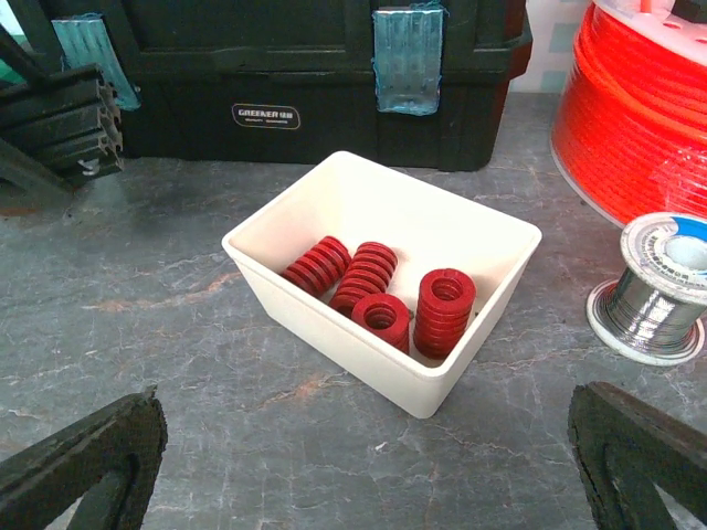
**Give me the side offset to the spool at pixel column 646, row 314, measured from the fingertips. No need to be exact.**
165 mm to the right

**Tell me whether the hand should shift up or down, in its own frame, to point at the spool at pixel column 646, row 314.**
down

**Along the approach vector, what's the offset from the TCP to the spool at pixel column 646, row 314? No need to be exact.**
~137 mm

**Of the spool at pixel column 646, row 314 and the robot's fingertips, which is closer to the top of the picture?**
the spool at pixel column 646, row 314

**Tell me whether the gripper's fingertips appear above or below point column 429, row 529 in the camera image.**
above

